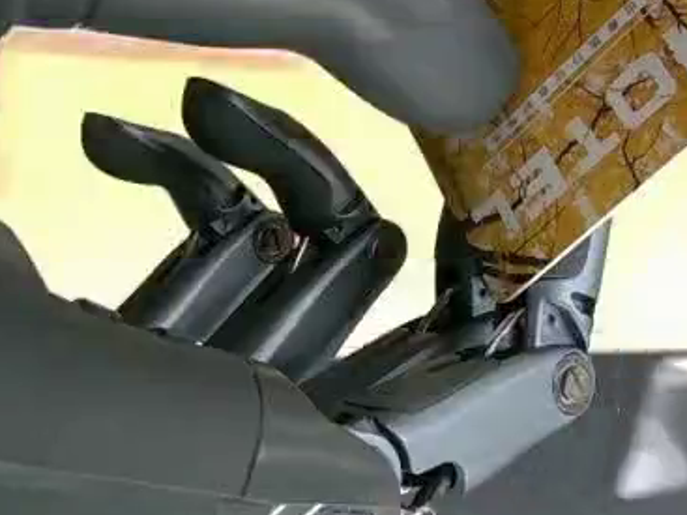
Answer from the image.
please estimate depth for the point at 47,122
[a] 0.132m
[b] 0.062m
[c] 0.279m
[c]
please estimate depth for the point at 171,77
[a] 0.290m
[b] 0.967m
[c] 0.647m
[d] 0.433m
[a]
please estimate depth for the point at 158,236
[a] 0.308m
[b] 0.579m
[a]
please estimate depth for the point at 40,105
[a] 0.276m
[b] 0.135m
[a]
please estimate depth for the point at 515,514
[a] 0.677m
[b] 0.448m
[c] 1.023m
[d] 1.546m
[d]
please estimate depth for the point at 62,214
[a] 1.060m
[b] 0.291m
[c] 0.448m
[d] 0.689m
[b]
